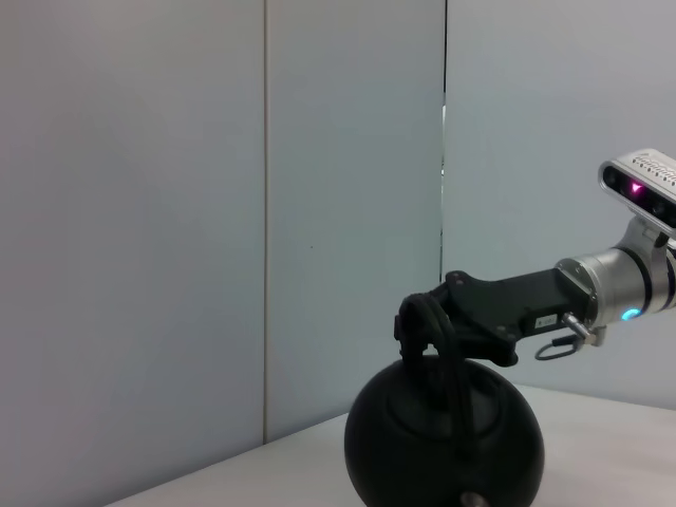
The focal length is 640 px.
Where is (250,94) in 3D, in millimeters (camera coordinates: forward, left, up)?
(672, 83, 168)

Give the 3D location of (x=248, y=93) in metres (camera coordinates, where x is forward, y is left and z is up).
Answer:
(0.669, 0.085, 0.169)

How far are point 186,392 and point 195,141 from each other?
241mm

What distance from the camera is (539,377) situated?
0.94 meters

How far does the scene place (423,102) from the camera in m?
0.96

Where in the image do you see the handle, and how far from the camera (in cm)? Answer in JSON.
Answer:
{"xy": [458, 393], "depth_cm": 40.5}

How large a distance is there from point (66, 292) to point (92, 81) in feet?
0.57

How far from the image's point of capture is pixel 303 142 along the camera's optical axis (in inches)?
29.18

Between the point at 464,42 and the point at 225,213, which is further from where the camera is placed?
the point at 464,42

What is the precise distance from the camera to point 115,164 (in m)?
0.55

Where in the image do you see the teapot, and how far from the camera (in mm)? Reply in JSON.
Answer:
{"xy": [444, 444], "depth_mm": 410}

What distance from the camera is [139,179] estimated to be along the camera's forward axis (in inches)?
22.41

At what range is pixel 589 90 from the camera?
881 millimetres

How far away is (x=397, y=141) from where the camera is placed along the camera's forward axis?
903mm

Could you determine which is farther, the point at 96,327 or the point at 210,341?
the point at 210,341

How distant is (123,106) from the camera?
554 mm

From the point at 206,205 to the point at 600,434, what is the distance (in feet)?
1.66

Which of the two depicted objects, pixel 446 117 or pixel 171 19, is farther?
pixel 446 117

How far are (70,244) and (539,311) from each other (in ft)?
1.22
